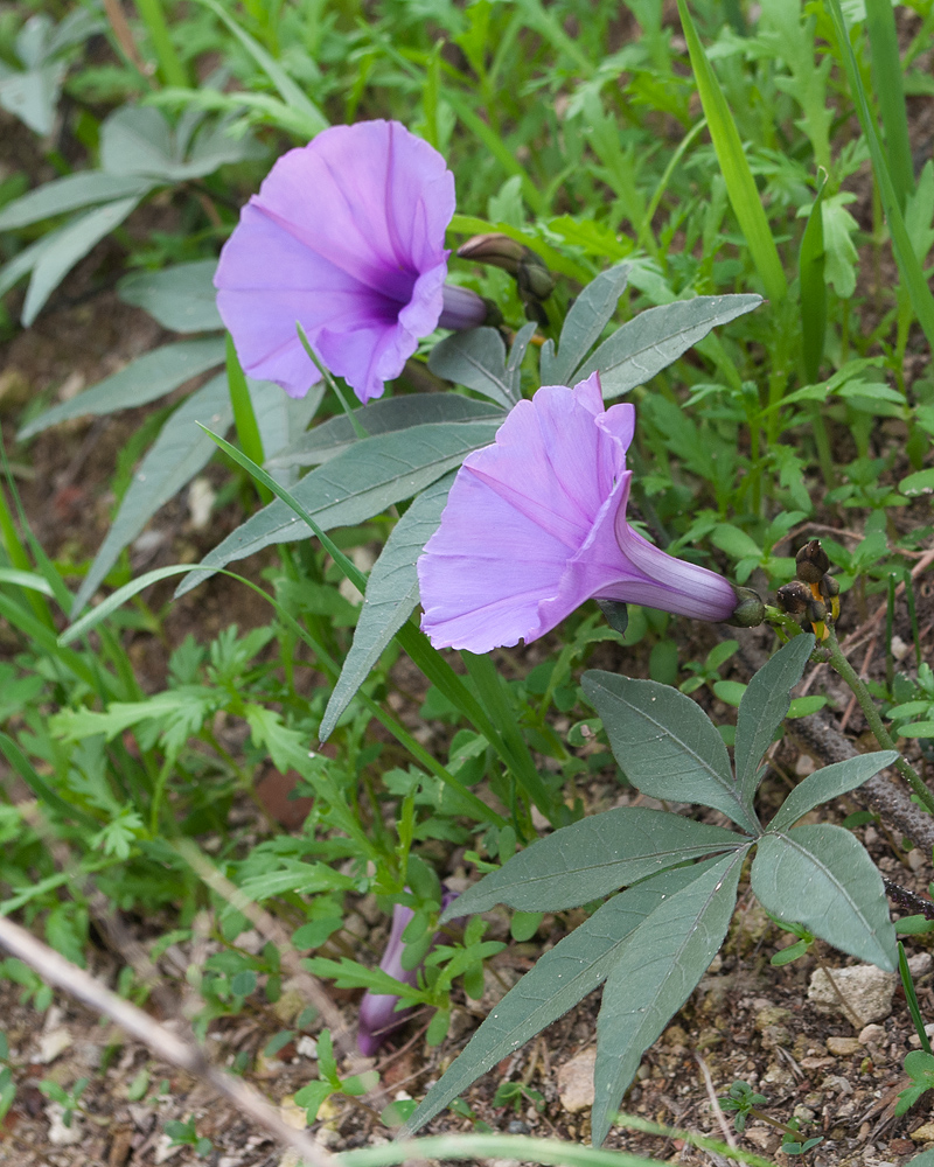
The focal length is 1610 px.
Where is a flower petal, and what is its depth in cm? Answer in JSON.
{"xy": [339, 257], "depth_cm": 34.7}
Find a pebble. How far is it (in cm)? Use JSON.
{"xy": [855, 992], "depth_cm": 31.1}
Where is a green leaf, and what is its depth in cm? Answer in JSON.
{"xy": [355, 487], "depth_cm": 32.0}
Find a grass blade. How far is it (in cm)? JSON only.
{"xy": [814, 287], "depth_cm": 34.8}
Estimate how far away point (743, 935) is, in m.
0.334
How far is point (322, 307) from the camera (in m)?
0.351
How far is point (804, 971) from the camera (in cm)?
32.4
